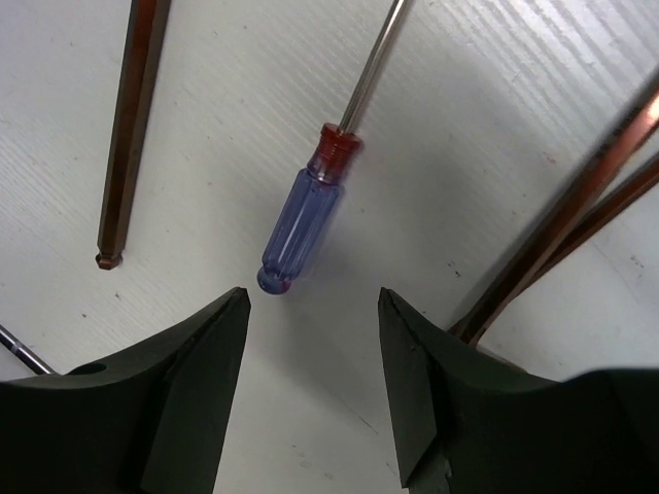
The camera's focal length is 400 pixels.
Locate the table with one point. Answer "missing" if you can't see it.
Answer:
(494, 124)
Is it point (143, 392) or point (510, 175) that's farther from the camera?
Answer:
Point (510, 175).
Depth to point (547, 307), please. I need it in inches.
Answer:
About 6.0 inches.
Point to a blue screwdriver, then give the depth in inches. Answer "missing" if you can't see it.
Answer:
(301, 224), 6.1 inches
